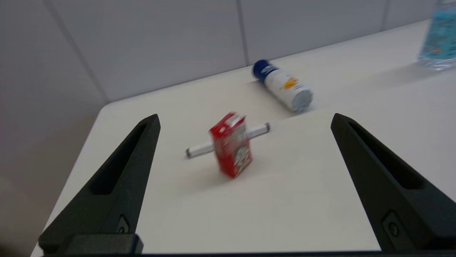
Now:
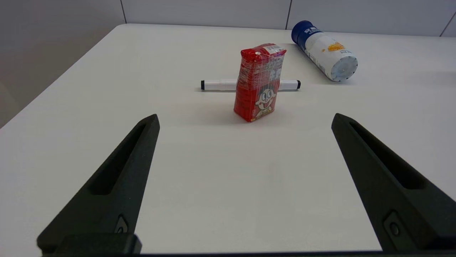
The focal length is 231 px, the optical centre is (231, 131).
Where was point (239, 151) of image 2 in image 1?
[231, 210]
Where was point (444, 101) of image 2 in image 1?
[392, 103]
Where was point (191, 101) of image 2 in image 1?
[182, 171]
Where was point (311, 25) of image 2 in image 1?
[267, 64]
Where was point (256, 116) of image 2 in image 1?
[238, 172]
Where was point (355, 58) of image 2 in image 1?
[308, 90]
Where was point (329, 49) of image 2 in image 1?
[285, 86]
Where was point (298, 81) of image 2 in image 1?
[266, 124]
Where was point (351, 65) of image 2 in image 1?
[307, 96]
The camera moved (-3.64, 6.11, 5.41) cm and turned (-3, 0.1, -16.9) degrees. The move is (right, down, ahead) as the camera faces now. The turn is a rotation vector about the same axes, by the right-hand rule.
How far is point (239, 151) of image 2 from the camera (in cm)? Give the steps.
In image 1: (231, 210)
Lens distortion: small
Corrected for the turn = (231, 210) rotated by (3, -0.1, 16.9) degrees = (210, 193)
Parallax in y = 193 - 151 = 42 px
Pixels from centre = 193 - 131 = 62 px
Depth = (focal length * move down - pixels from centre * move ahead) / parallax = (231 * 6.11 - 62 * 5.41) / 42 = (1411.41 - 335.42) / 42 = 1075.99 / 42 = 25.6 cm
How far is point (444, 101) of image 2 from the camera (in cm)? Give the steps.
In image 1: (392, 103)
Lens distortion: small
Corrected for the turn = (392, 103) rotated by (3, -0.1, 16.9) degrees = (395, 139)
Parallax in x = 395 - 444 = -49 px
Pixels from centre = 395 - 231 = 164 px
Depth = (focal length * move right - pixels from centre * move ahead) / parallax = (231 * (-3.64) - 164 * 5.41) / (-49) = (-840.84 - 887.24) / (-49) = -1728.08 / (-49) = 35.3 cm
